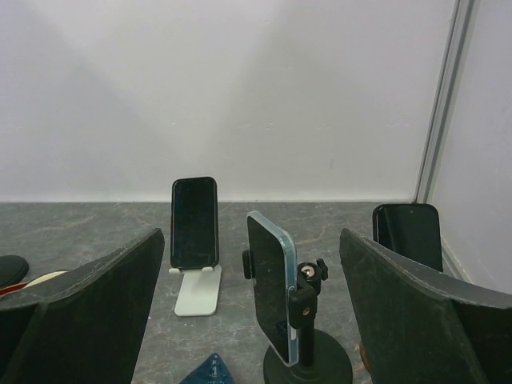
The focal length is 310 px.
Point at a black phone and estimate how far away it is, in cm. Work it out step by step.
Pixel: (194, 219)
Endpoints: (194, 178), (194, 268)
Apparent size = 268 - 178 = 90 px
Actual size ≈ 14.7 cm
Distance = focal length * actual size / apparent size = 310 * 14.7 / 90 = 50.6 cm
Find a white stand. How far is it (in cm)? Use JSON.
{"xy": [198, 295], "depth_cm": 51.6}
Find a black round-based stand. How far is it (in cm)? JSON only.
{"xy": [331, 367], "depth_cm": 38.7}
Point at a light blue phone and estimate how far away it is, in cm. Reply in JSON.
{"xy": [270, 244], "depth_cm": 27.2}
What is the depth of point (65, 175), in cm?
83.7
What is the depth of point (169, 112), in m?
0.724
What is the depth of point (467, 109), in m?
0.569
